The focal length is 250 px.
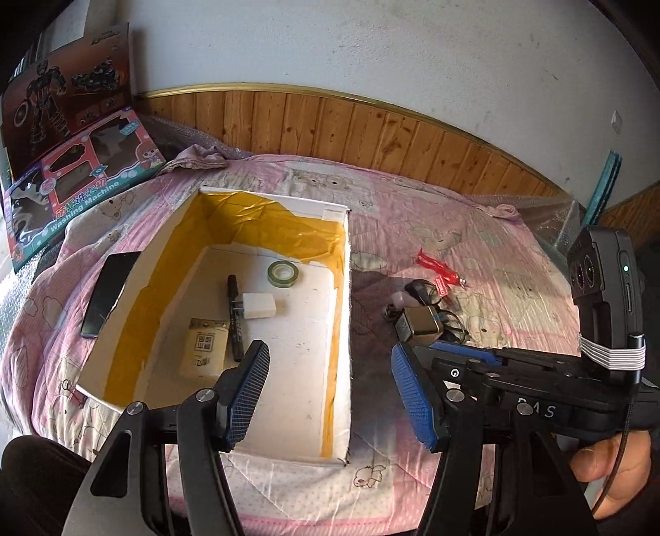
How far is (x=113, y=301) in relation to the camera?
11.28 inches

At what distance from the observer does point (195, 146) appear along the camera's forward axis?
58.1cm

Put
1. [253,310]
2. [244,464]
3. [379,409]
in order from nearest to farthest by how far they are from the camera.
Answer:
[244,464], [379,409], [253,310]

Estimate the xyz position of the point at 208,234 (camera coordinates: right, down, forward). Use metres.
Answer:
(-0.199, -0.073, 0.378)

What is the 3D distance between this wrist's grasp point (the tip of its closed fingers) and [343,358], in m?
0.074

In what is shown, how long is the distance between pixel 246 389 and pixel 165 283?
266 millimetres

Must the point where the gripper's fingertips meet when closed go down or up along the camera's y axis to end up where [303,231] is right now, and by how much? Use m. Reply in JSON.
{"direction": "up", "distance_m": 0.107}

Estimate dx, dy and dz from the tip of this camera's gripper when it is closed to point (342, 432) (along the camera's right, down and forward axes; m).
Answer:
(0.009, 0.073, 0.025)

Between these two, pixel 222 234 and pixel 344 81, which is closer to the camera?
pixel 222 234

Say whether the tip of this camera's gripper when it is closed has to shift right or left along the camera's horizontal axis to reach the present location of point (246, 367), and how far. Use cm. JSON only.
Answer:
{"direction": "left", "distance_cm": 3.2}

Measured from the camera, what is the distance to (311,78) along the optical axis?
1.688ft

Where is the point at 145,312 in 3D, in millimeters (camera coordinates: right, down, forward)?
(-213, 38, 235)

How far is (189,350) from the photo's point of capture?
256mm

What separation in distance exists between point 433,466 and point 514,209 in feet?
2.715

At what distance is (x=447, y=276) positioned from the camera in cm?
46.0

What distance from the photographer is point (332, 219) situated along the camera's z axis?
1.153ft

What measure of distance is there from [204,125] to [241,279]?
56.5cm

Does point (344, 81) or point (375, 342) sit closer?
point (375, 342)

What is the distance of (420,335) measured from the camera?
12.42 inches

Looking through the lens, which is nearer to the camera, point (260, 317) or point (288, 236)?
point (260, 317)

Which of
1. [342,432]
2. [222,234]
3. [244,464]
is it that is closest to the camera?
[342,432]

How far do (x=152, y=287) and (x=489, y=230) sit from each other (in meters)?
0.829

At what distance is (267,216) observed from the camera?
0.354 meters

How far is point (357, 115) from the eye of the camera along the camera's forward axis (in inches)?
23.22

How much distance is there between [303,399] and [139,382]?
0.658ft

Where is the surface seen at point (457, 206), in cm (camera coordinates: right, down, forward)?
(40.8, -23.3, 71.4)

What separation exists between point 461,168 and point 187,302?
0.823m
